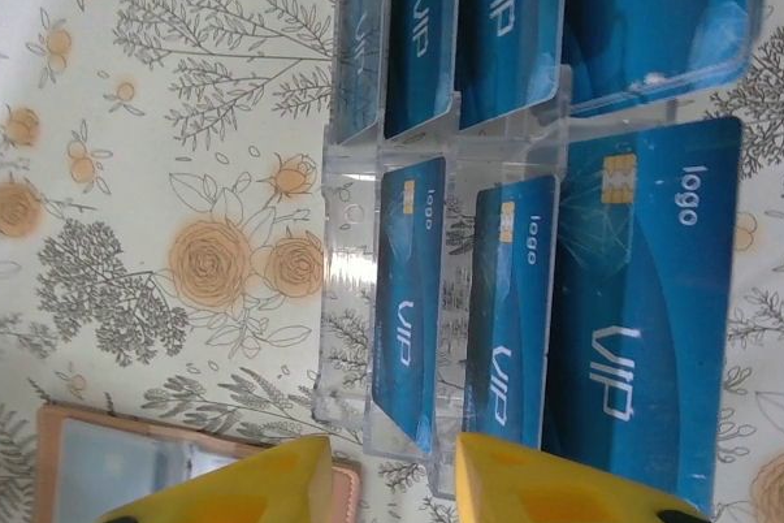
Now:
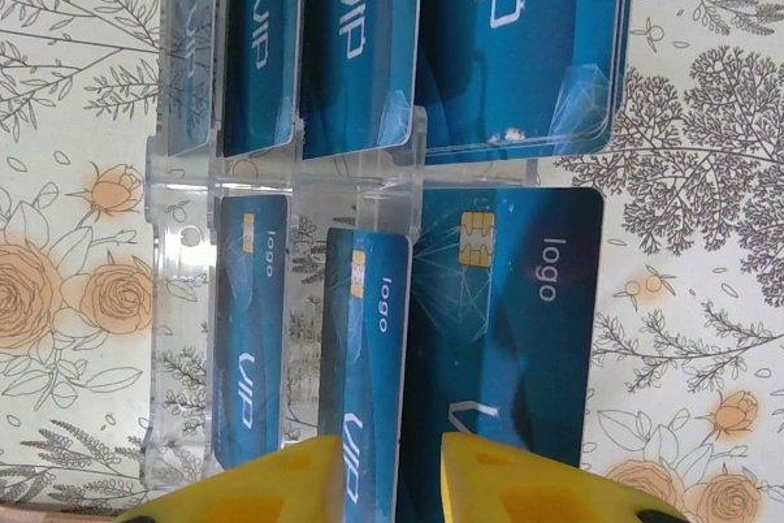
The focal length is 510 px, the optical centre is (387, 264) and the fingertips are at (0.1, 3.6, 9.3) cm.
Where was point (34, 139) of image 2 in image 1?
[234, 138]
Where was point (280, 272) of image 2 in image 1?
[438, 224]
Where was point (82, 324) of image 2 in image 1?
[265, 288]
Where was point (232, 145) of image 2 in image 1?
[393, 127]
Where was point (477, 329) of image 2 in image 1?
[620, 260]
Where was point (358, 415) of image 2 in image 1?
[507, 346]
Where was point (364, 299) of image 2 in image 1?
[513, 243]
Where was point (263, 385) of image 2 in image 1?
[421, 327]
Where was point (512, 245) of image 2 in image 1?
[653, 179]
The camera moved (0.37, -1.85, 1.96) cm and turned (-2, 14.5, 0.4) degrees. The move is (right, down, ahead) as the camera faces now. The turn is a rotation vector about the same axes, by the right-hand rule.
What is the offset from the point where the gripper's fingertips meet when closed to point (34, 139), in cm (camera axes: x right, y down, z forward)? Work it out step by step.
Match in image 1: (234, 138)
Lens distortion: too large to triangulate
Depth by eye: about 17.9 cm
Right of the camera: about -12.6 cm
Down from the camera: about -4.5 cm
Offset = (right, down, depth) - fingertips = (-12.6, -4.5, 17.9) - (0.1, 3.6, 9.3) = (-12.7, -8.1, 8.6) cm
Between the fingers? no
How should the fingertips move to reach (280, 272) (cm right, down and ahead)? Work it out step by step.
Match in image 1: (438, 224)
Lens distortion: small
Corrected for the turn = (438, 224) rotated by (2, -14.5, -0.4) degrees = (308, 206)
Shift in y = 206 - 272 = -66 px
Pixels from centre = 206 - 264 = -58 px
Depth = (focal length * move down - pixels from centre * move ahead) / shift = (510 * (-1.85) - (-58) * 1.96) / (-66) = (-943.5 - (-113.68)) / (-66) = -829.82 / (-66) = 12.6 cm
Right of the camera = (x - centre x) * depth / focal length = (280 - 387) * 12.6 / 510 = -2.6 cm
Down from the camera = (y - centre y) * depth / focal length = (272 - 264) * 12.6 / 510 = 0.2 cm
Offset = (right, down, depth) - fingertips = (-2.6, 0.2, 12.6) - (0.1, 3.6, 9.3) = (-2.7, -3.4, 3.3) cm
Between the fingers? no
